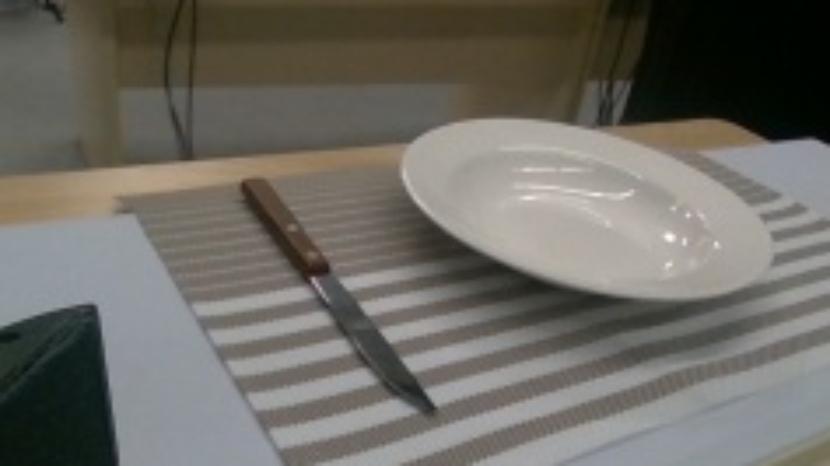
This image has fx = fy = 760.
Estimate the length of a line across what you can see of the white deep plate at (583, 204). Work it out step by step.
Real span ≈ 20.8 cm
Edge pixels: (405, 158), (769, 262)
Apparent span = √((769 - 405)² + (262 - 158)²) = 379 px
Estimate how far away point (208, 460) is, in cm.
27.8
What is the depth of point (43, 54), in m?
2.528
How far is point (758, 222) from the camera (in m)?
0.444
